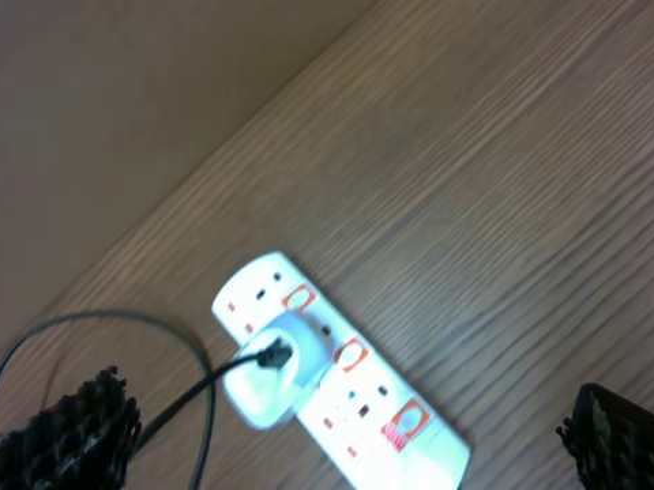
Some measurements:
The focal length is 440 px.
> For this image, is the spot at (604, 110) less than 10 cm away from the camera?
No.
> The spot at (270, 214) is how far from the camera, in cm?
37.4 cm.
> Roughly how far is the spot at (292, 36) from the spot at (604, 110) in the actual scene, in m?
0.249 m.
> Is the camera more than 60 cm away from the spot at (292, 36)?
No.
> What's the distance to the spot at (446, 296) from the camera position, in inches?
12.0 in.
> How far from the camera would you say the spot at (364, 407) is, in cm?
27.9 cm.
